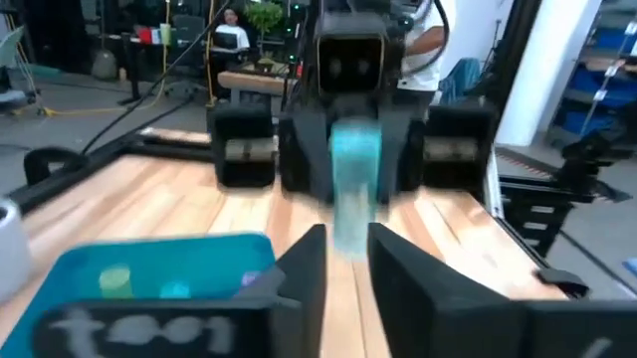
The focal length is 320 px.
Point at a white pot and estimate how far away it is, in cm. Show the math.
Location: (16, 263)
Edge pixels: (15, 206), (15, 292)
Span in pixels = 292 − 206 = 86 px
Real span ≈ 8.6 cm
Depth = focal length × real span ÷ span in pixels = 320 × 8.6 ÷ 86 = 32.0 cm
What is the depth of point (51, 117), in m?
3.083
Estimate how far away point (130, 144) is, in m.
0.663
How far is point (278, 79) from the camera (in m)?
1.835
